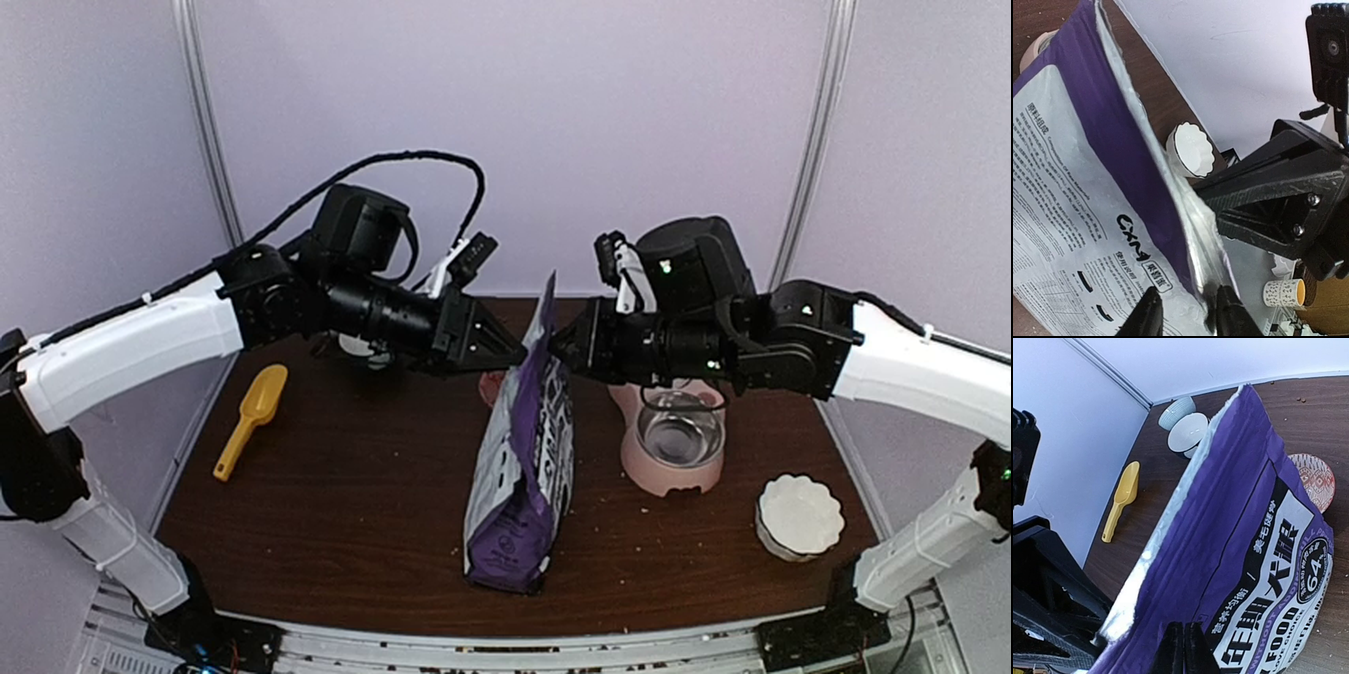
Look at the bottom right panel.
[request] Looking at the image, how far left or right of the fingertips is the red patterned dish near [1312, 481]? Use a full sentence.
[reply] The left/right displacement of the red patterned dish near [1312, 481] relative to the tool tip is 21.7 cm right.
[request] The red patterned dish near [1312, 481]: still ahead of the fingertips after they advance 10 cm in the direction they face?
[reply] yes
